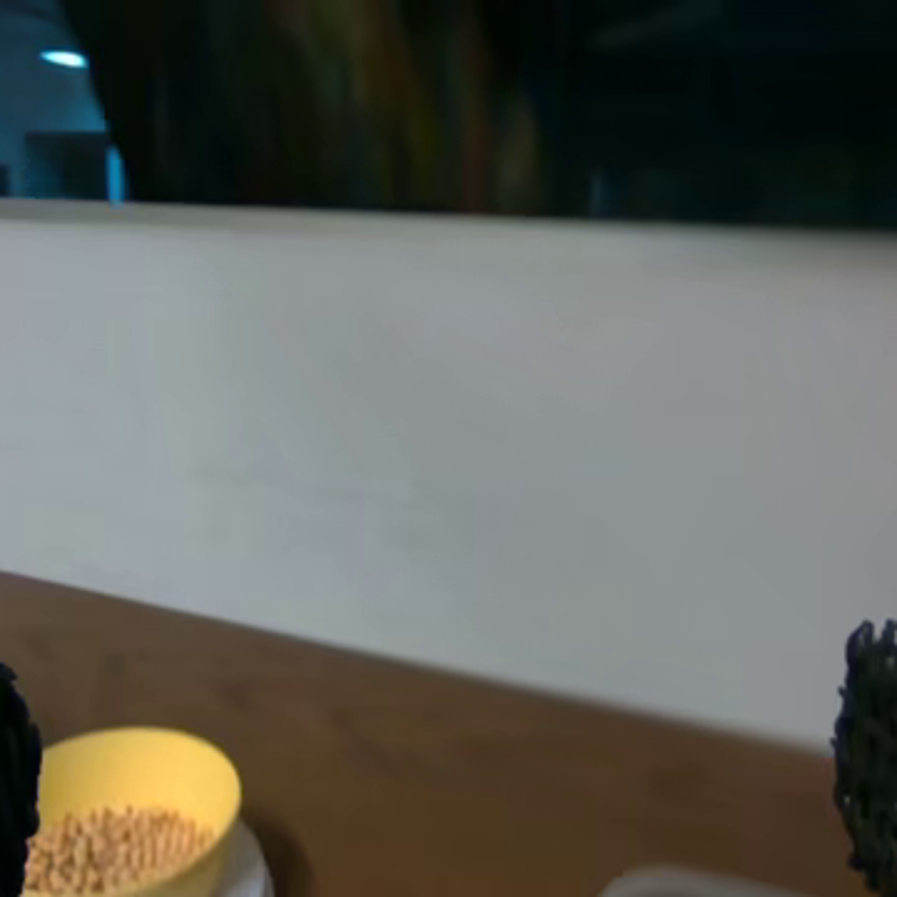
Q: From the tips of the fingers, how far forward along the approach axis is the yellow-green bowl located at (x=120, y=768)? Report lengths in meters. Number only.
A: 0.245
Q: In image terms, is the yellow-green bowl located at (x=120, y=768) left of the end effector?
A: yes
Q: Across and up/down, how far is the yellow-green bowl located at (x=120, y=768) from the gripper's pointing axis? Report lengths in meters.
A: left 0.159, down 0.264
